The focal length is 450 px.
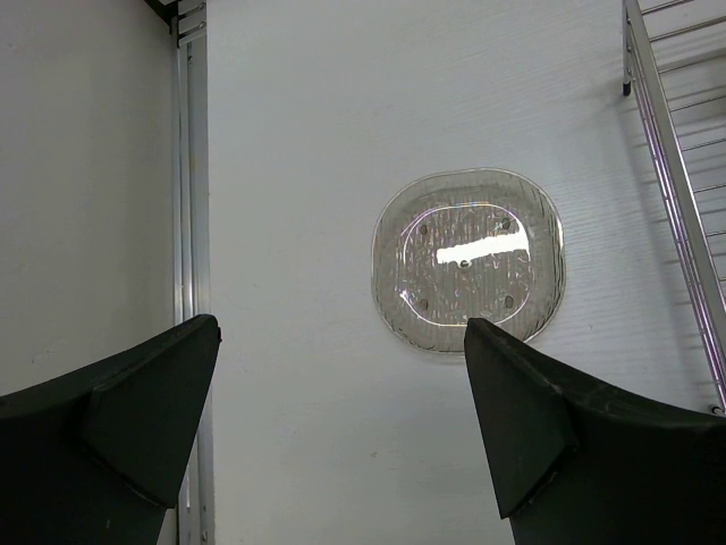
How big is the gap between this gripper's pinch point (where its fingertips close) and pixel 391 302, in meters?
0.219

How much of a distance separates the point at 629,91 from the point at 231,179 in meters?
0.360

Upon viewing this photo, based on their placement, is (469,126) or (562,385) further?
(469,126)

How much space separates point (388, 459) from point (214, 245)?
264 millimetres

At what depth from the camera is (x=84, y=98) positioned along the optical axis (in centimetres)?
44.4

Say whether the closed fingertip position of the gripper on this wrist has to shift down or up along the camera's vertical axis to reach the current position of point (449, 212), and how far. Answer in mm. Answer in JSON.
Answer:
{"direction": "up", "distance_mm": 69}

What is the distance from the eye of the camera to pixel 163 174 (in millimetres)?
533

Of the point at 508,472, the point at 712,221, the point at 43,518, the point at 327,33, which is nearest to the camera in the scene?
the point at 43,518

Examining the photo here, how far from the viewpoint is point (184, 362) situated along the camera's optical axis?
0.123 metres

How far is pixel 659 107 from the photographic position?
0.231 metres

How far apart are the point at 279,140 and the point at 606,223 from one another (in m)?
0.304

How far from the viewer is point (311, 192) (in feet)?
1.381

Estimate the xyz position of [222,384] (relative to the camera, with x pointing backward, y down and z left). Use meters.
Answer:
(-0.416, 0.100, 0.123)

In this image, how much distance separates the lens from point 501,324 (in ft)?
1.083

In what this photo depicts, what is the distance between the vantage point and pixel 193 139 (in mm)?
527

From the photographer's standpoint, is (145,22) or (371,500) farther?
(145,22)

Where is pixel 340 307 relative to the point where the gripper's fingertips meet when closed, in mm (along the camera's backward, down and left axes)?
(-237, 9, 6)

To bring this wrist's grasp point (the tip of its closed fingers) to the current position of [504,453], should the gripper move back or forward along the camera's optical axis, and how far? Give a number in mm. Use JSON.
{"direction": "back", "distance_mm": 41}

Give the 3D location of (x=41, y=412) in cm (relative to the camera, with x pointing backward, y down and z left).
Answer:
(-7.0, 2.1, 5.0)

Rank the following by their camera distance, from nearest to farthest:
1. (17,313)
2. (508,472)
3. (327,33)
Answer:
(508,472)
(17,313)
(327,33)

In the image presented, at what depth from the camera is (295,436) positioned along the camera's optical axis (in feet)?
1.242

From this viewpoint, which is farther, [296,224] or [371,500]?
[296,224]

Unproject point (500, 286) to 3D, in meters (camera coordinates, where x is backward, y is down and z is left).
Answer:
(-0.336, 0.007, -0.111)

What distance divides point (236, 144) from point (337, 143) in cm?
11.8

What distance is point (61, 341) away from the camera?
378 mm

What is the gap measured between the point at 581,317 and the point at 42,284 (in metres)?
0.428

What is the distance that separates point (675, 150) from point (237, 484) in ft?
1.309
